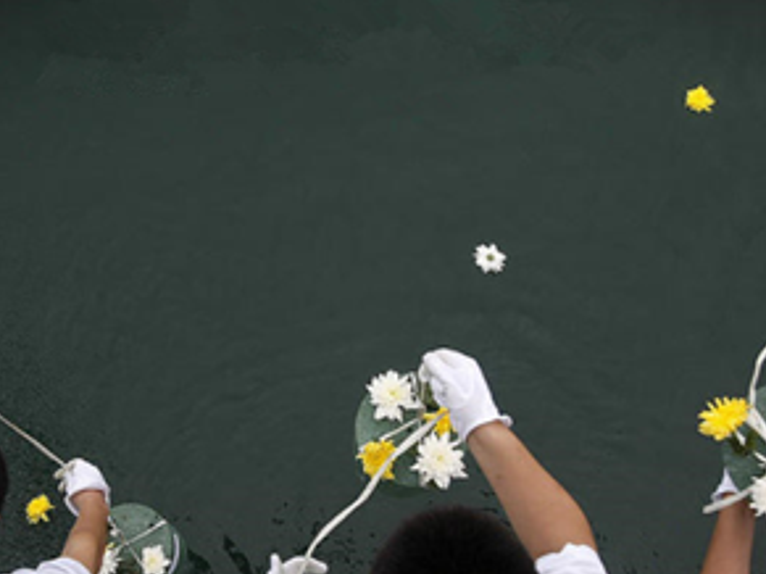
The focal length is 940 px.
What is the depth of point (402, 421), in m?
2.279
